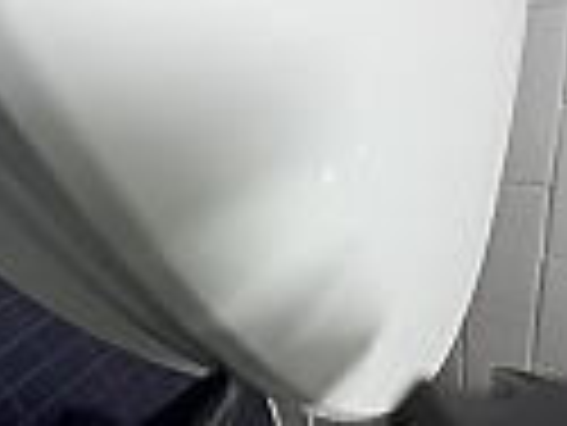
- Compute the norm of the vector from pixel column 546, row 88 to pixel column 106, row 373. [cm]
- 63.3 centimeters
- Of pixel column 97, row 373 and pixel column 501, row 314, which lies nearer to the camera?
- pixel column 501, row 314
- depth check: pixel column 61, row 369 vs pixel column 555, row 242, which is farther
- pixel column 61, row 369
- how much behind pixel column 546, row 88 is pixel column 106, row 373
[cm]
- 23.2 centimeters
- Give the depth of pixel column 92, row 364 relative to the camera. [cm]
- 56.4 centimeters
